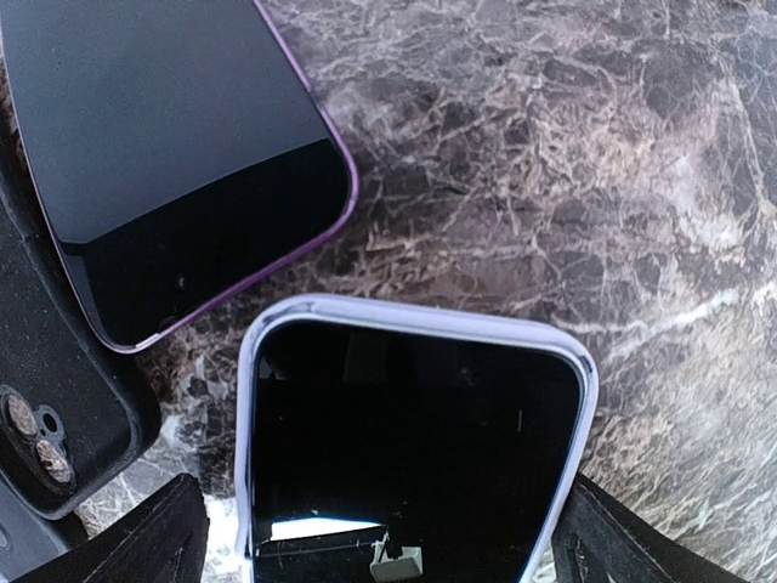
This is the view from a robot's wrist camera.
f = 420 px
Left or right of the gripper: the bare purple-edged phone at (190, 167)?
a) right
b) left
b) left

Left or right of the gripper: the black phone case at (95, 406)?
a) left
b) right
a) left

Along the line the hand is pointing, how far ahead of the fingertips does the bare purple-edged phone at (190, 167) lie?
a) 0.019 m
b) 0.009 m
a) 0.019 m

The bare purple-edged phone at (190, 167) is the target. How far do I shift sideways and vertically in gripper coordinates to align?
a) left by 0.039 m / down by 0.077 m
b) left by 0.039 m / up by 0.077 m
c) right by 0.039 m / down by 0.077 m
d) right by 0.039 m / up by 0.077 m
b) left by 0.039 m / up by 0.077 m

